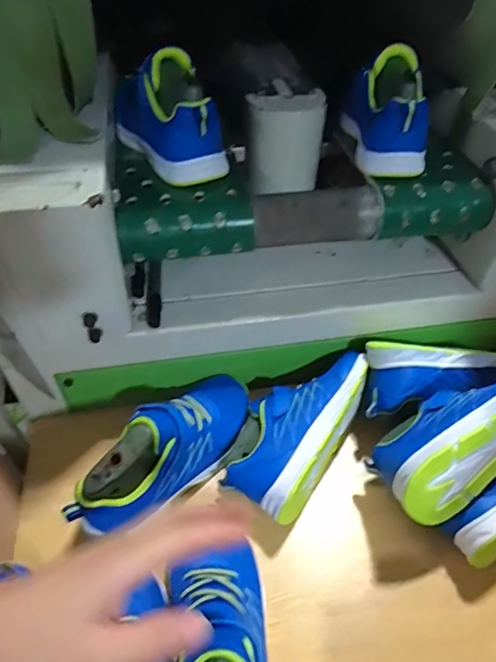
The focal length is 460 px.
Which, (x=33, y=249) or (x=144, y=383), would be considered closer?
(x=33, y=249)

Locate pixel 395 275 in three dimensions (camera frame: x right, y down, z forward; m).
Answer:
(0.191, -0.071, 0.603)

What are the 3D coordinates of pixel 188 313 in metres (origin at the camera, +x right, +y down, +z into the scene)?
(-0.070, -0.021, 0.547)

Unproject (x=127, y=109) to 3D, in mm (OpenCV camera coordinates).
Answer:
(-158, -290, 607)

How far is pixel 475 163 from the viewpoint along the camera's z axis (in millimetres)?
538

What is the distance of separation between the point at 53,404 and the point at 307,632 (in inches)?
14.80

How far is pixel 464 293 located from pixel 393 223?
0.144 m

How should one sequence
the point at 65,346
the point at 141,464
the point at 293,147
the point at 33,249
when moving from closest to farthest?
the point at 33,249
the point at 141,464
the point at 65,346
the point at 293,147

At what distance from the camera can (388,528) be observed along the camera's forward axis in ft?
1.679

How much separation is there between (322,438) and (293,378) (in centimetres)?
13.4

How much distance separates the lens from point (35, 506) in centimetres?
51.8

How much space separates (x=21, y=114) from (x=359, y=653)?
2.030 ft

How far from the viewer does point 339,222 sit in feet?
1.685

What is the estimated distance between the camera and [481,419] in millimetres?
446

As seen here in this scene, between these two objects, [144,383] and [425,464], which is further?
[144,383]

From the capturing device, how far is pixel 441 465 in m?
0.432

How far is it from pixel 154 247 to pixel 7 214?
0.144 m

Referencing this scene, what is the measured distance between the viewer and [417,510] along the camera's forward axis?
0.441 metres

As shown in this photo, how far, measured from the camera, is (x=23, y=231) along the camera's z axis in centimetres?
39.2

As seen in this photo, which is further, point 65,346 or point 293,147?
point 293,147

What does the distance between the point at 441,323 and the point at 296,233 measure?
0.778 feet

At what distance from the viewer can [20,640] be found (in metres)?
0.241

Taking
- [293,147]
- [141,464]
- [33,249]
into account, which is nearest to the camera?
[33,249]
